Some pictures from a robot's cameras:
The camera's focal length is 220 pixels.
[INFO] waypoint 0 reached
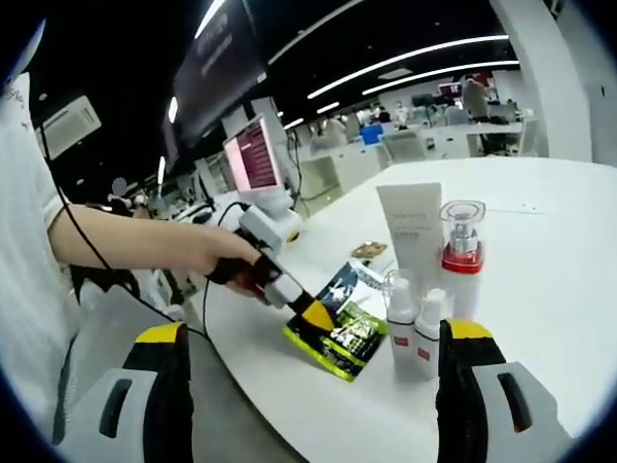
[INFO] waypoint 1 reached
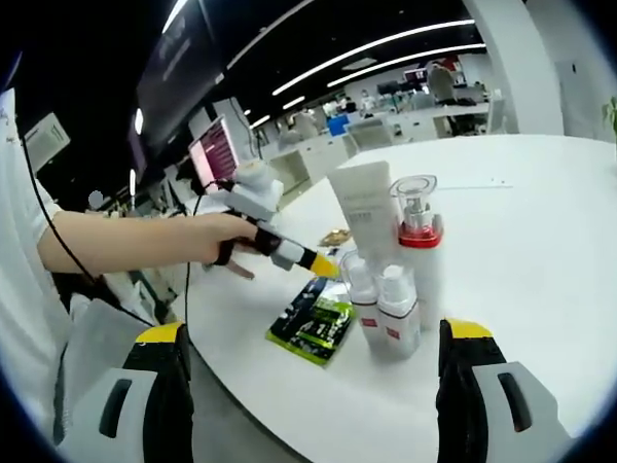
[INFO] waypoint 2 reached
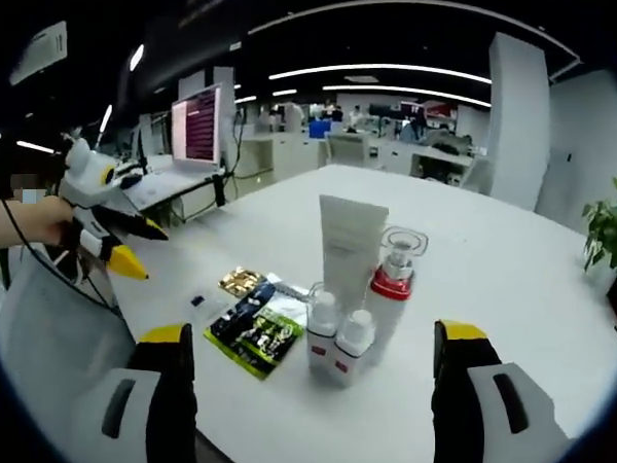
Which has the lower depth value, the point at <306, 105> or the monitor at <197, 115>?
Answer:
monitor at <197, 115>
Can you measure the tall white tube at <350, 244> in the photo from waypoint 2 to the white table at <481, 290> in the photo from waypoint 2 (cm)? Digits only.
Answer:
33.1
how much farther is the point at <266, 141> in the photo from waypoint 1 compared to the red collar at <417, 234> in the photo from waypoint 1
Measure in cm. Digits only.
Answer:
487.6
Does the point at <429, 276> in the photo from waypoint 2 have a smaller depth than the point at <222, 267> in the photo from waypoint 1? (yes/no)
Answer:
Yes
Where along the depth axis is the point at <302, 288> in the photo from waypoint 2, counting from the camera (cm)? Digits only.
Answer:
34.9
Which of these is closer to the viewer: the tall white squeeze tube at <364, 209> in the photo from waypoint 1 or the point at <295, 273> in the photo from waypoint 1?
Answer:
tall white squeeze tube at <364, 209> in the photo from waypoint 1
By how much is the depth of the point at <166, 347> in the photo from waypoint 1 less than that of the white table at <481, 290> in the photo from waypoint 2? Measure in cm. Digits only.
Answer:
23.4
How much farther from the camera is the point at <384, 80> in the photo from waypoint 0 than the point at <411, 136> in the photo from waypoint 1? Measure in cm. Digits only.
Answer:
248.6
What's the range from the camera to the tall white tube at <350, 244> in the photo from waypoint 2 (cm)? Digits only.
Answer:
18.7
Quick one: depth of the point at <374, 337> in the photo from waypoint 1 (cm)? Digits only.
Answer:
20.8
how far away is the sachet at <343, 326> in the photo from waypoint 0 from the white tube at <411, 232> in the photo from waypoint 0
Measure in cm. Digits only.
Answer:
15.8
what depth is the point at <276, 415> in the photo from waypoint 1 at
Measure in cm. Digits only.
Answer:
17.9
